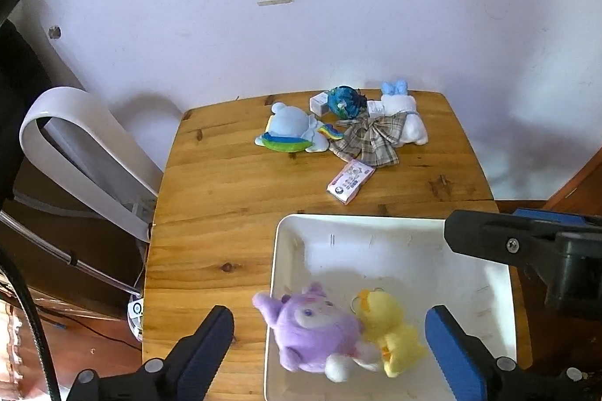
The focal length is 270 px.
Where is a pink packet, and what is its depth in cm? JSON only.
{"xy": [351, 182], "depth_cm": 42.7}
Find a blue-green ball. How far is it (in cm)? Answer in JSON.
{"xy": [346, 101], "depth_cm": 47.2}
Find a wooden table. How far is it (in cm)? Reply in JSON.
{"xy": [221, 189], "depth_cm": 43.6}
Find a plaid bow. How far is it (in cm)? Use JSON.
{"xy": [372, 141], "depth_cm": 46.3}
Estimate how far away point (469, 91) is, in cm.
55.9
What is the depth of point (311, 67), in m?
0.50
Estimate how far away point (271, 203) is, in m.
0.42
